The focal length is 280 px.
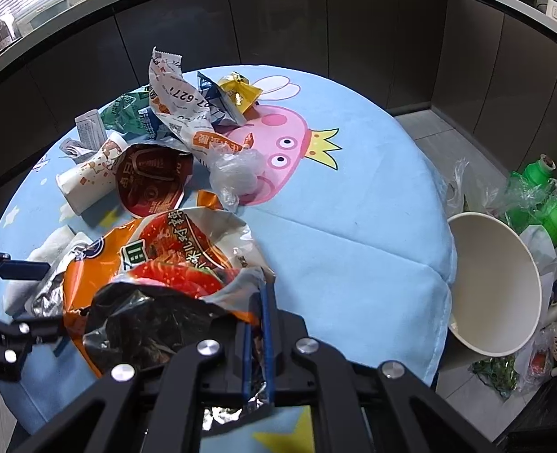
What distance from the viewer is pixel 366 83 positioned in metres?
1.032

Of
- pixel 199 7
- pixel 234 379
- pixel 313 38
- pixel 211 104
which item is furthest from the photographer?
pixel 313 38

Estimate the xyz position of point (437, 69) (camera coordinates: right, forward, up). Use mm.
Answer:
(836, 1079, 795)

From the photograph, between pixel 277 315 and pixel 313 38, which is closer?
pixel 277 315

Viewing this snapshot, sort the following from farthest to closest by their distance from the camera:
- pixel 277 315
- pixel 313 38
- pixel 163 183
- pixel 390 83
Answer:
pixel 390 83 > pixel 313 38 > pixel 163 183 > pixel 277 315

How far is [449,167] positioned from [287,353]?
123.4cm

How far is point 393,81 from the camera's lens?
1.064 m

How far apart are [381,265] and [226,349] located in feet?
0.439

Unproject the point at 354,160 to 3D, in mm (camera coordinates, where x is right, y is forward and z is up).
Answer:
(71, 246, 61)

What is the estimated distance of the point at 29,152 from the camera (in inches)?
25.79

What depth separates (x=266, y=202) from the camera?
0.738 ft

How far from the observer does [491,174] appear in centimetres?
97.6

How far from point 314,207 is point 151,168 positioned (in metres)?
0.145

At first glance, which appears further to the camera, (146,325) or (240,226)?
(240,226)

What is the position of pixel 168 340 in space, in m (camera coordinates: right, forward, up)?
(-0.046, 0.103, -0.049)

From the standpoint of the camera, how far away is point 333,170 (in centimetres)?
23.9

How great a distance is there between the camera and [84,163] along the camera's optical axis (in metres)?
0.205

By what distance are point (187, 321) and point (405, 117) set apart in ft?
4.771

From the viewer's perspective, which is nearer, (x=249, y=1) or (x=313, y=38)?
(x=249, y=1)

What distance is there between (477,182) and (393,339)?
86.2 centimetres

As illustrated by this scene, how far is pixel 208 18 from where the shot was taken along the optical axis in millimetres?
630

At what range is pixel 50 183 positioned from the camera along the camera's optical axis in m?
0.280
